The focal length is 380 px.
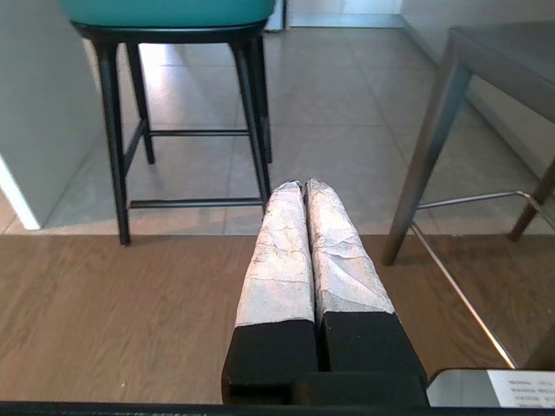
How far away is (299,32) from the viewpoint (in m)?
2.377

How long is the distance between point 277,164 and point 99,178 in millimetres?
592

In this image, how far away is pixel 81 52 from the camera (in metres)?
1.271

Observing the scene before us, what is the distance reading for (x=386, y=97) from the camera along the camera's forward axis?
170.7 centimetres

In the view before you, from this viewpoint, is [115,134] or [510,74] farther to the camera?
[115,134]

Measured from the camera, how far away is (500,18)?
4.534ft

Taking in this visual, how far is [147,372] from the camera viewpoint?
76.2 centimetres

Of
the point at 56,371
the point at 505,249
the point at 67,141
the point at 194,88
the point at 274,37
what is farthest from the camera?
the point at 274,37

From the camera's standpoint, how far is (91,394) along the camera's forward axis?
727 mm

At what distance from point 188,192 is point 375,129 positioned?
779mm

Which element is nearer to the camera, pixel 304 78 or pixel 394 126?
pixel 394 126

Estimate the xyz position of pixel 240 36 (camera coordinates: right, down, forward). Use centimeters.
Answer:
(-6.8, -31.6, 69.4)

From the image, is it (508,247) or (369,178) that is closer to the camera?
(508,247)

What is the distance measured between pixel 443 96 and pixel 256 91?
1.209 feet

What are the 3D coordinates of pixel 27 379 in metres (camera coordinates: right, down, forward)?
(-0.506, 0.348, 0.739)

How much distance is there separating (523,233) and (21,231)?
139.5 cm

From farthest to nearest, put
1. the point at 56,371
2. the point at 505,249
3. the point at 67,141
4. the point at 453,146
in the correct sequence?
the point at 453,146 → the point at 67,141 → the point at 505,249 → the point at 56,371

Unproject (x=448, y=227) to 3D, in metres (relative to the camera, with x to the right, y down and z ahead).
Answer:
(0.490, 0.057, 1.093)

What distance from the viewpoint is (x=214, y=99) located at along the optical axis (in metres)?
1.667

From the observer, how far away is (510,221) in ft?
3.666

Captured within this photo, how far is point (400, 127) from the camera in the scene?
4.950ft

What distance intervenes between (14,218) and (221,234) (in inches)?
23.81

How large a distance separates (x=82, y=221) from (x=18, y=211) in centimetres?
15.8
